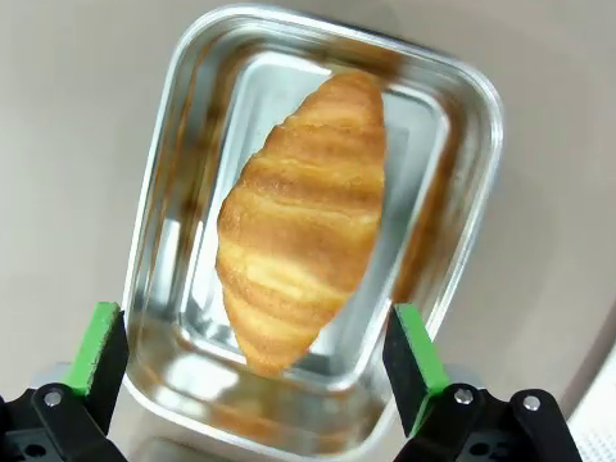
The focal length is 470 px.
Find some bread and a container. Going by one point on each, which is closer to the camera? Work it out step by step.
Bread: at (299, 220), depth ≈ 16.4 cm
Container: at (248, 62), depth ≈ 20.1 cm
Depths: 16.4 < 20.1
Closer to the camera: bread
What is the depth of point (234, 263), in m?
0.175
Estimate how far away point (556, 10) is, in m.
0.177
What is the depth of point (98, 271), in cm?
25.0
